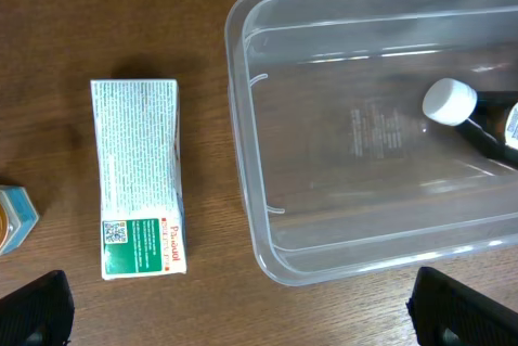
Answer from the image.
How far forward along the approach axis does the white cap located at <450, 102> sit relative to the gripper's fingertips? About 6.6 in, forward only.
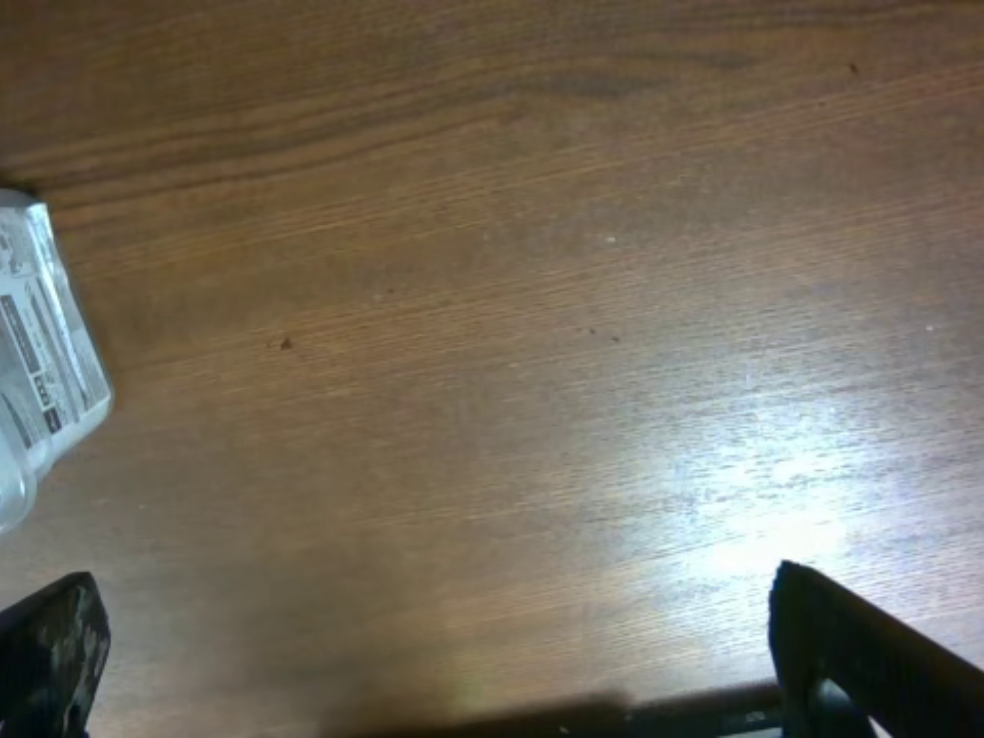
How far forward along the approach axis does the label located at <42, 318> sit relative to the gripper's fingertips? About 6.9 in, forward only.
